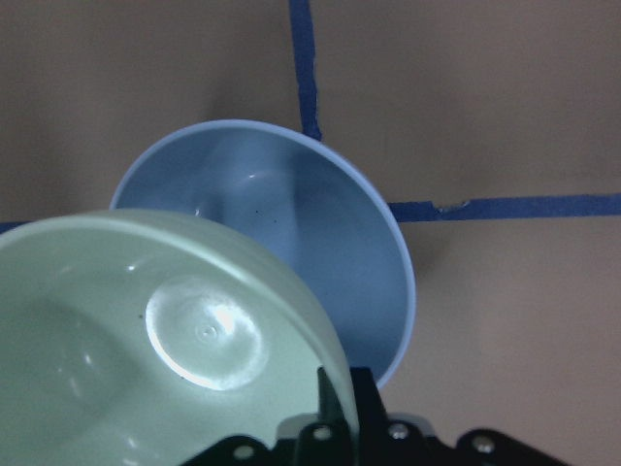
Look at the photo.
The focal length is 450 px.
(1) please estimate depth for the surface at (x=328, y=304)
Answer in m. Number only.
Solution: 0.227
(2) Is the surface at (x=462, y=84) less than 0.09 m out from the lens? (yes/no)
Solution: no
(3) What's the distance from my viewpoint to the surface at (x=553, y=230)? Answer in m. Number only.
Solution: 0.200
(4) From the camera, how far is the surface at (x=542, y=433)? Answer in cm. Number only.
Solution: 23.3
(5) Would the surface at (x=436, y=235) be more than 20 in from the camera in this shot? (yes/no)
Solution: no
